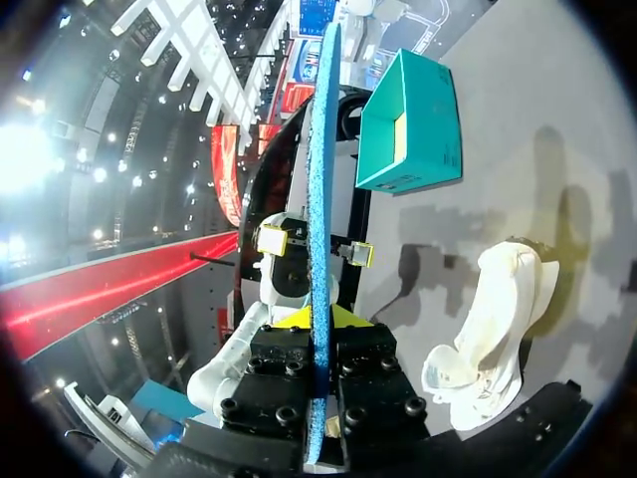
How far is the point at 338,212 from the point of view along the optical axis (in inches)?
106.56

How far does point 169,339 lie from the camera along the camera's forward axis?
4.849 m

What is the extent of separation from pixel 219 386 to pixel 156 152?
6121mm

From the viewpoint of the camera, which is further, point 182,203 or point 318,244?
point 182,203

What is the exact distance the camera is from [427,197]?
19.24 inches

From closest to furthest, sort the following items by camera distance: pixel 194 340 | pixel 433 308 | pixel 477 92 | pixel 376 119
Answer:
pixel 477 92, pixel 433 308, pixel 376 119, pixel 194 340

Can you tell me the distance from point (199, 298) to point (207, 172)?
415.3cm

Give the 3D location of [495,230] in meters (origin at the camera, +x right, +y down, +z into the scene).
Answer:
(0.279, 0.002, 0.259)

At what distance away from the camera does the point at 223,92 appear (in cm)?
565.2

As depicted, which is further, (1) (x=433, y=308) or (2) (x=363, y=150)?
(2) (x=363, y=150)

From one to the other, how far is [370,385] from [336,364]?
0.019m

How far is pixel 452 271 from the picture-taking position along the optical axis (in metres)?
0.361

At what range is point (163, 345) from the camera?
4543mm

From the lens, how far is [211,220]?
6222 millimetres

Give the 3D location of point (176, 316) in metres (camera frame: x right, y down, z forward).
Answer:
(-4.794, 2.841, 5.259)

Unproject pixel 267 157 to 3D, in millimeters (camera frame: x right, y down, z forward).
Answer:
(-706, -902, 2496)

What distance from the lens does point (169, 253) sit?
4.945 m

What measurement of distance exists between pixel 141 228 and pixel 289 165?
458.4 centimetres

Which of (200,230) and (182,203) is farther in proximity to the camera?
(200,230)

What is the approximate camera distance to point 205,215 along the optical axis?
6.111 metres

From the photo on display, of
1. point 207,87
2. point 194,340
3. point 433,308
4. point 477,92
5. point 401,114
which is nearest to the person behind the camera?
point 477,92

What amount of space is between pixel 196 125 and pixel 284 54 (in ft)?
13.784

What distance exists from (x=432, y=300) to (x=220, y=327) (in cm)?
736.1
